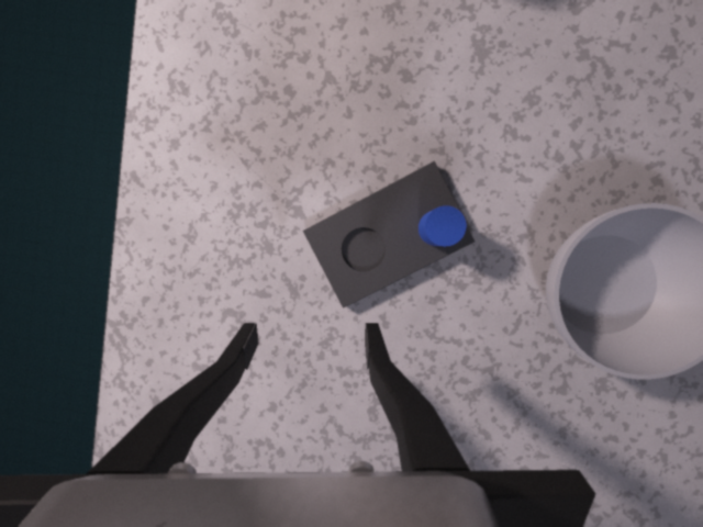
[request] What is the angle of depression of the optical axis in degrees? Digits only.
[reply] 85
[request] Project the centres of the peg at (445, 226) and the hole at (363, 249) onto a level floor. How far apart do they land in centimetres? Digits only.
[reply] 4.1
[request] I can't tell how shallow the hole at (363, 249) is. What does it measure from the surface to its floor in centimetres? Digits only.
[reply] 0.3
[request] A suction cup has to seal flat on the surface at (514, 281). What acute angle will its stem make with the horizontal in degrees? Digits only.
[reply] 90
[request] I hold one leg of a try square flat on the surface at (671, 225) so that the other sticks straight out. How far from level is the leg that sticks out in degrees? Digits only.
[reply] 20
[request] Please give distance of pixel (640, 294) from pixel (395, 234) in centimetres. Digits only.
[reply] 13.5
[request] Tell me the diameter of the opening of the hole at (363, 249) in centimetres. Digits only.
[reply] 2.5
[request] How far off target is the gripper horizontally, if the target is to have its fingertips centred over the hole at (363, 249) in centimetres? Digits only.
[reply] 3.8
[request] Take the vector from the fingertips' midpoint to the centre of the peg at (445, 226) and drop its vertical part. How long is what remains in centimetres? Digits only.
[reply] 7.4
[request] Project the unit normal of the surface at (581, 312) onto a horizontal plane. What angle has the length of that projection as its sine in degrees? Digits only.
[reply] 0
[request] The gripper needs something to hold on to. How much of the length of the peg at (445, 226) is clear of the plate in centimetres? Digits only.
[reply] 2.3
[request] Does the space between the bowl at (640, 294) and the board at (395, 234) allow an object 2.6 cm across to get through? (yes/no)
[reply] Yes.
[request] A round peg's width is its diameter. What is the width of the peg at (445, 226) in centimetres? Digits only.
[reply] 1.9
